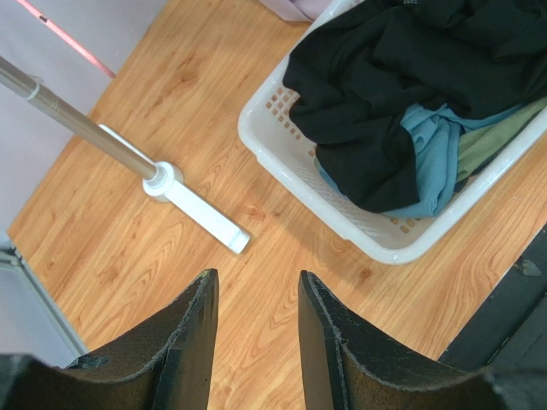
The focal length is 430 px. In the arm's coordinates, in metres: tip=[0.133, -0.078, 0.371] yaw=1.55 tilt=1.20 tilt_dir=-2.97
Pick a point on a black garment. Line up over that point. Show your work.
Black garment: at (480, 48)
Spot straight below the gripper: (405, 331)
Error right in the image ~ 0.099 m
Error up in the image ~ 0.228 m
Image right, in the arm's axes = (cos(yaw), sin(yaw)) = (cos(1.55), sin(1.55)) = (0.021, 1.000)
Image up, in the arm's axes = (-sin(yaw), cos(yaw)) = (-1.000, 0.021)
Move = error right * image right + error up * image up = 0.099 * (0.021, 1.000) + 0.228 * (-1.000, 0.021) = (-0.226, 0.104) m
New position = tip + move = (0.133, -0.078) + (-0.226, 0.104) = (-0.093, 0.026) m
Distance to move = sqrt((-0.226)**2 + 0.104**2) = 0.249 m
Lined up before the move (within 0.02 m)? 0.249 >= 0.02, so no
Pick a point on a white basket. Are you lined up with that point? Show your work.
White basket: at (393, 239)
Spot straight below the gripper: (405, 331)
Error right in the image ~ 0.005 m (as if seen from straight overhead; perspective puts the point's pixel left of the landing spot)
Error up in the image ~ 0.084 m
Image right, in the arm's axes = (cos(yaw), sin(yaw)) = (cos(1.55), sin(1.55)) = (0.021, 1.000)
Image up, in the arm's axes = (-sin(yaw), cos(yaw)) = (-1.000, 0.021)
Move = error right * image right + error up * image up = 0.005 * (0.021, 1.000) + 0.084 * (-1.000, 0.021) = (-0.084, 0.007) m
New position = tip + move = (0.133, -0.078) + (-0.084, 0.007) = (0.049, -0.071) m
Distance to move = sqrt((-0.084)**2 + 0.007**2) = 0.084 m
Lined up (within 0.02 m)? 0.084 >= 0.02, so no
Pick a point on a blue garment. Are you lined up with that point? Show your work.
Blue garment: at (434, 127)
Spot straight below the gripper: (405, 331)
Error right in the image ~ 0.054 m
Error up in the image ~ 0.184 m
Image right, in the arm's axes = (cos(yaw), sin(yaw)) = (cos(1.55), sin(1.55)) = (0.021, 1.000)
Image up, in the arm's axes = (-sin(yaw), cos(yaw)) = (-1.000, 0.021)
Move = error right * image right + error up * image up = 0.054 * (0.021, 1.000) + 0.184 * (-1.000, 0.021) = (-0.183, 0.058) m
New position = tip + move = (0.133, -0.078) + (-0.183, 0.058) = (-0.050, -0.020) m
Distance to move = sqrt((-0.183)**2 + 0.058**2) = 0.192 m
Lined up (within 0.02 m)? 0.192 >= 0.02, so no
